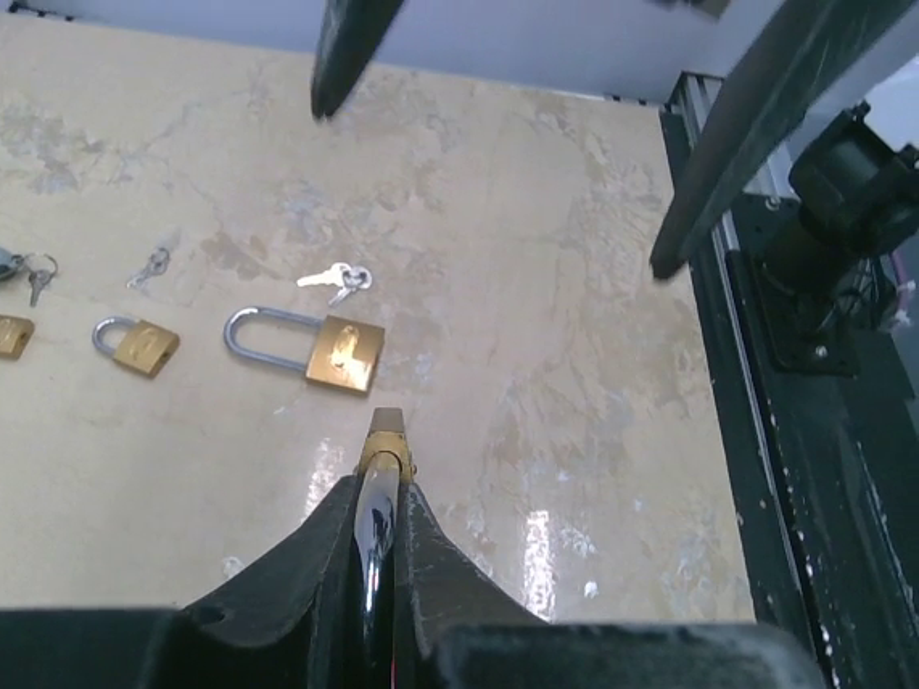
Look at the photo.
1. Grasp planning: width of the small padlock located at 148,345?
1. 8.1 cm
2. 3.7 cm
2
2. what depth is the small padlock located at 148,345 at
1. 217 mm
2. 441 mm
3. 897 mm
2
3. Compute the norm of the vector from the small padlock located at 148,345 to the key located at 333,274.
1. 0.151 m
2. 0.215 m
1
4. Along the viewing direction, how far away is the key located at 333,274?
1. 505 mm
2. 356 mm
1
